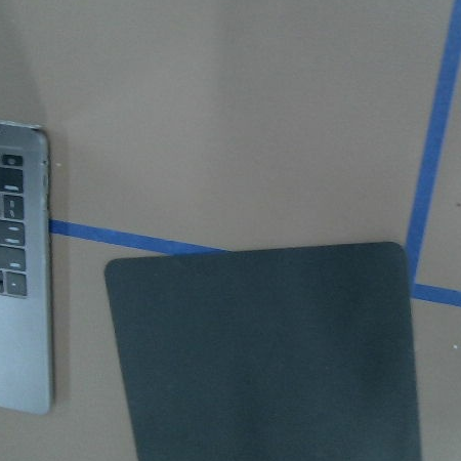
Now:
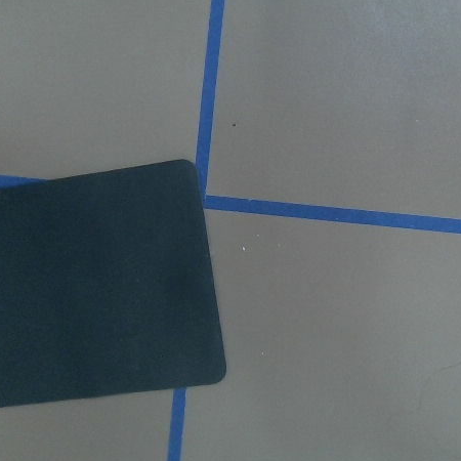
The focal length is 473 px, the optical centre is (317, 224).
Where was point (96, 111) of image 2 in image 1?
[288, 175]
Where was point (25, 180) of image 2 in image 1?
[203, 247]
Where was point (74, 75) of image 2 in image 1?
[263, 131]
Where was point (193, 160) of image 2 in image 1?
[403, 243]
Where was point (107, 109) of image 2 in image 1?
[301, 174]
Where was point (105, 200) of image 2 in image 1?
[295, 278]
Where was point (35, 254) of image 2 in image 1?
[214, 328]
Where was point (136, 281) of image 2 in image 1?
[327, 368]
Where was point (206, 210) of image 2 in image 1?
[413, 300]
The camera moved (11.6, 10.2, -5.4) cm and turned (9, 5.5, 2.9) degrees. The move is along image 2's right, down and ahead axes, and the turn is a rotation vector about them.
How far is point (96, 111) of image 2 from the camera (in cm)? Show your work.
Same point in image 1: (288, 175)
Lens distortion: small
Corrected for the turn = (288, 175) rotated by (-9, -5.5, -2.9) degrees = (242, 252)
Parallax in x = 242 − 96 = 146 px
Pixels from centre = 242 − 317 = -75 px
Depth = (focal length × move right − pixels from centre × move ahead) / parallax = (473 × 11.6 − (-75) × (-5.4)) / 146 = (5486.8 − 405) / 146 = 5081.8 / 146 = 34.8 cm
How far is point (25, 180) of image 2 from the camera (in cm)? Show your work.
Same point in image 1: (203, 247)
Lens distortion: small
Corrected for the turn = (203, 247) rotated by (-9, -5.5, -2.9) degrees = (154, 332)
Parallax in y = 332 − 180 = 152 px
Pixels from centre = 332 − 224 = 108 px
Depth = (focal length × move down − pixels from centre × move ahead) / parallax = (473 × 10.2 − 108 × (-5.4)) / 152 = (4824.6 − (-583.2)) / 152 = 5407.8 / 152 = 35.6 cm
